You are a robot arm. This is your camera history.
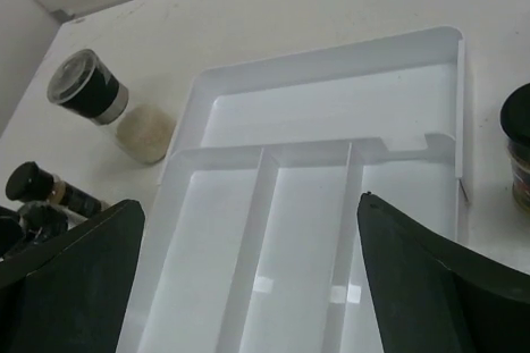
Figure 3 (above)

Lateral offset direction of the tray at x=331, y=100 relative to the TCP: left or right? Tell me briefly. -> Right, as far as I can tell.
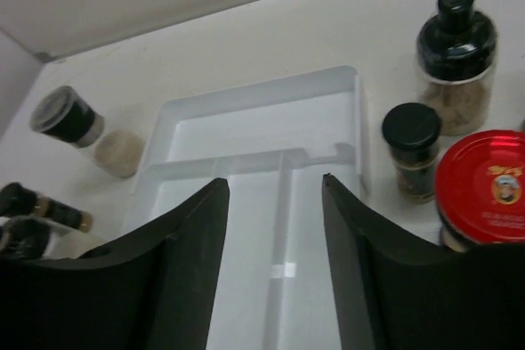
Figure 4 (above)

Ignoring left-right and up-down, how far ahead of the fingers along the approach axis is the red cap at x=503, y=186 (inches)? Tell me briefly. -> Roughly 0.5 inches ahead of the tips.
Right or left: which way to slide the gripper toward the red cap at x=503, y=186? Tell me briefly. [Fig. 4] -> Easy: right.
